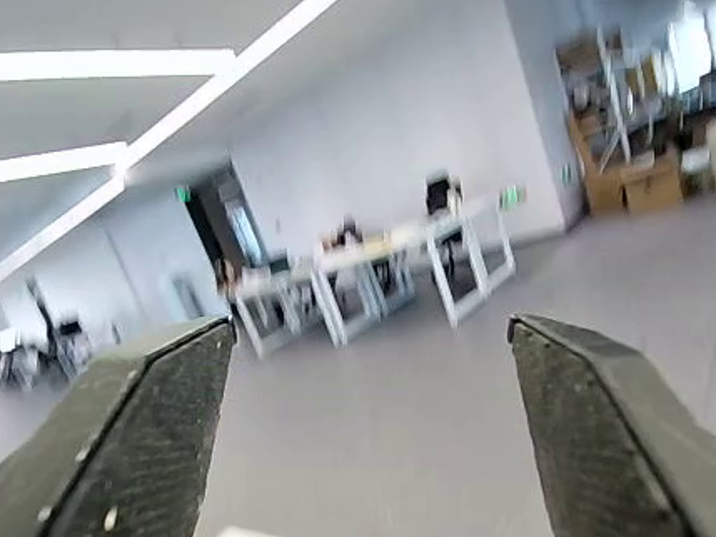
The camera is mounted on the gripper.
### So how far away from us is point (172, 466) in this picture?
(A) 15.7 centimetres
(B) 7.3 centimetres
B

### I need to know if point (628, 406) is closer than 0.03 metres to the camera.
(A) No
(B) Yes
A

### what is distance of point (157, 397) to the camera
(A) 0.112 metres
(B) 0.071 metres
B

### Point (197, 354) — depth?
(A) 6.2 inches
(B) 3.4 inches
B

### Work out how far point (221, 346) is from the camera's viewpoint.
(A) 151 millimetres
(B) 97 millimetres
B

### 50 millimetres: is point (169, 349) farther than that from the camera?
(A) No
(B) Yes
B

